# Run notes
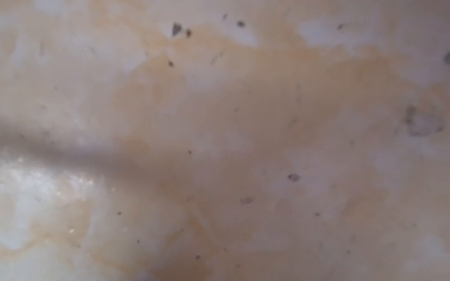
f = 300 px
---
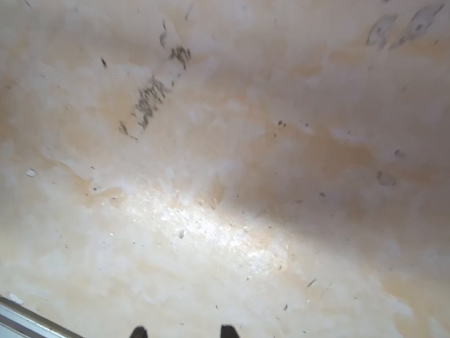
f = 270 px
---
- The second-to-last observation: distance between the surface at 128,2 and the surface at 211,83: 24 millimetres.
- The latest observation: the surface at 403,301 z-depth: 162 millimetres.
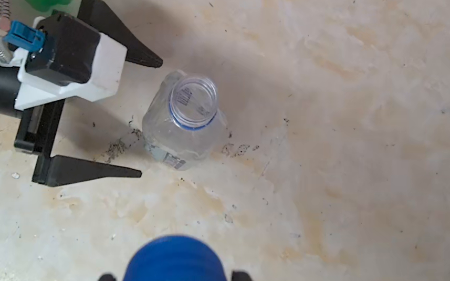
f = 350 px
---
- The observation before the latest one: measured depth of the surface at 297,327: 170 millimetres.
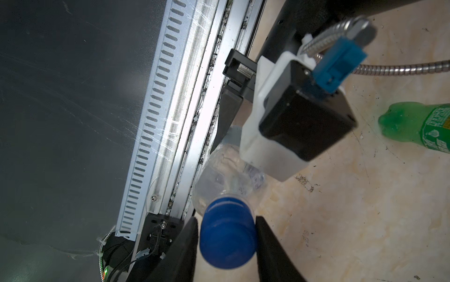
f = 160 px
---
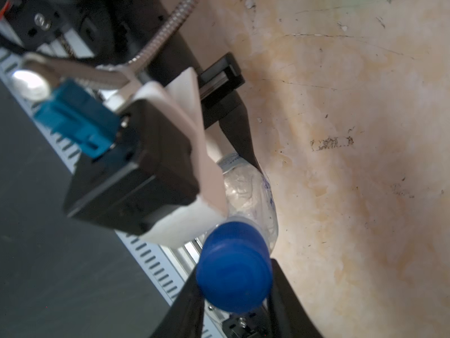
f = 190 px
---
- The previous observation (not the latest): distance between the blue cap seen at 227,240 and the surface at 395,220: 461 millimetres.
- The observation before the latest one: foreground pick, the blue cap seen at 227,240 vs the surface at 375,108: The blue cap seen at 227,240.
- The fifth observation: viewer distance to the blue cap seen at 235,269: 72 millimetres.
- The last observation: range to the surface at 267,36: 220 millimetres.
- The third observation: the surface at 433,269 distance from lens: 408 millimetres.
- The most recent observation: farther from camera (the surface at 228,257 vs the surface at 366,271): The surface at 366,271.
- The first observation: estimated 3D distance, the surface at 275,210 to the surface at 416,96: 40 millimetres.
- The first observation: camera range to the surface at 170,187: 77 millimetres.
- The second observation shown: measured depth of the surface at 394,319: 164 millimetres.
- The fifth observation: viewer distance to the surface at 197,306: 77 millimetres.
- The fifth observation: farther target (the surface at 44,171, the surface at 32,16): The surface at 44,171.
